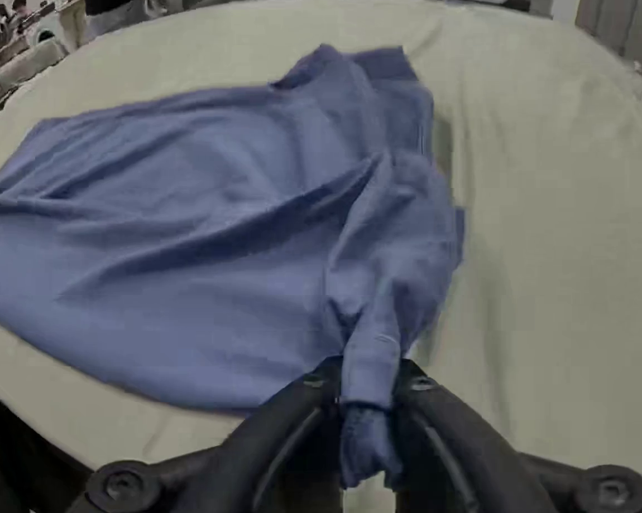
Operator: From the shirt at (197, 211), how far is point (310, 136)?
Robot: 11 cm
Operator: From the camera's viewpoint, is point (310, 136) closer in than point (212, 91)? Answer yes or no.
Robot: yes
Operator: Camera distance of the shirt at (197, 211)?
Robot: 23 cm
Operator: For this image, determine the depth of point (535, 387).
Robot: 13 cm
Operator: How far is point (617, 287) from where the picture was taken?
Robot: 15 cm
